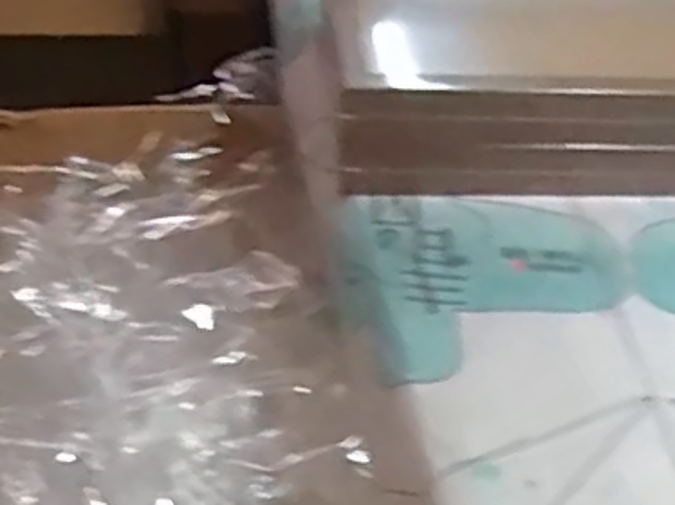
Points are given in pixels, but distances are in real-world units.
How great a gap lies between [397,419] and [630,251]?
21.8 cm

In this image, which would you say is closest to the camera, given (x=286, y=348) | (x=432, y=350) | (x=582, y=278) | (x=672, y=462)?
(x=672, y=462)

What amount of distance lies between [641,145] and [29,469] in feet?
1.505

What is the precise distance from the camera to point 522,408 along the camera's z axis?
0.576 m

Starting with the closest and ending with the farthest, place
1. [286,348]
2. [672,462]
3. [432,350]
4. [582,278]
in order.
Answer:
[672,462], [432,350], [582,278], [286,348]

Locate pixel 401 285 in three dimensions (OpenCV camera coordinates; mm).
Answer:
(40, 21, 633)

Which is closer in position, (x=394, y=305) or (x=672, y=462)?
(x=672, y=462)

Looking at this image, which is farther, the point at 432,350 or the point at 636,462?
the point at 432,350

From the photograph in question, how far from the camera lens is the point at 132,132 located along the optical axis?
0.885 metres

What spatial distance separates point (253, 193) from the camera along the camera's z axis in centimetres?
80.7

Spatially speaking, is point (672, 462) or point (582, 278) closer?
point (672, 462)

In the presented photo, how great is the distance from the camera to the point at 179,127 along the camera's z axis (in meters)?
0.885

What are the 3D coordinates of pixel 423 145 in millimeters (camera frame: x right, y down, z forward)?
(58, -72, 675)

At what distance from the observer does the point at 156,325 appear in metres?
0.779

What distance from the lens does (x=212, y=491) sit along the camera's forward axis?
0.708 m

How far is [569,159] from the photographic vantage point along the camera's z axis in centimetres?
69.4

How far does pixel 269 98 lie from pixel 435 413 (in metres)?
0.420

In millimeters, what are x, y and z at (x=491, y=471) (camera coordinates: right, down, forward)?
(83, 118, 540)

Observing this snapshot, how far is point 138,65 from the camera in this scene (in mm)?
1436

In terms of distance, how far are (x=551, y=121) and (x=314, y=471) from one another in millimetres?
285

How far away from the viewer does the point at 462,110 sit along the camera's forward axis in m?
0.656

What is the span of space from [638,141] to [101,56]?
0.931 m

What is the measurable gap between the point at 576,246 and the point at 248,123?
1.126 ft
